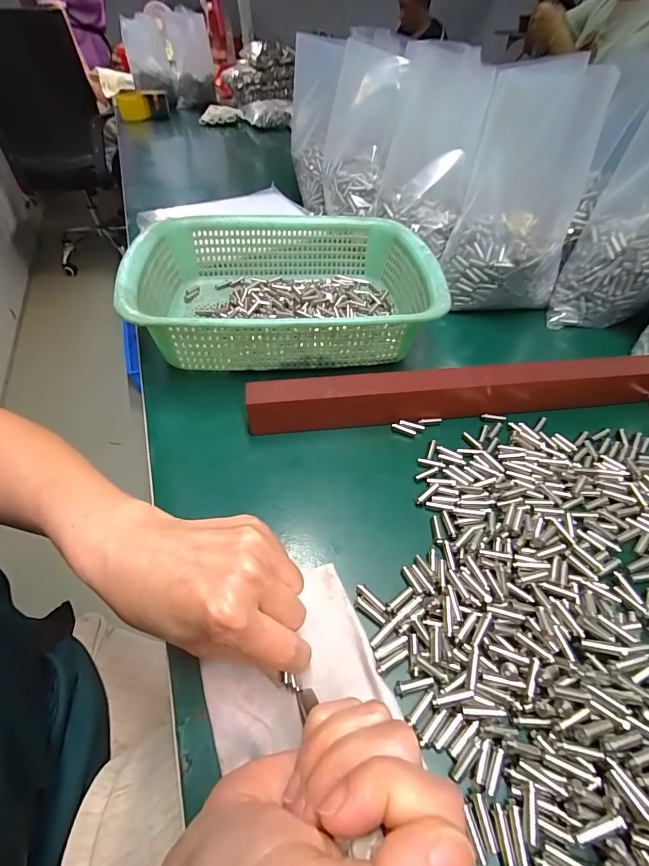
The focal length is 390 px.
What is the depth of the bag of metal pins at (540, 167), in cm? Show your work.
Edge pixels: (564, 56), (485, 310)
Real span: about 28.4 cm
Span in pixels = sqrt((564 - 485)^2 + (310 - 56)^2) = 266 px
Distance from the camera = focal length * real span / span in pixels = 390 * 28.4 / 266 = 41.6 cm
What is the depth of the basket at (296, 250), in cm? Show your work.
Edge pixels: (114, 292), (450, 292)
Real span: about 34.8 cm
Span in pixels = 450 - 114 = 336 px
Distance from the camera = focal length * real span / span in pixels = 390 * 34.8 / 336 = 40.4 cm
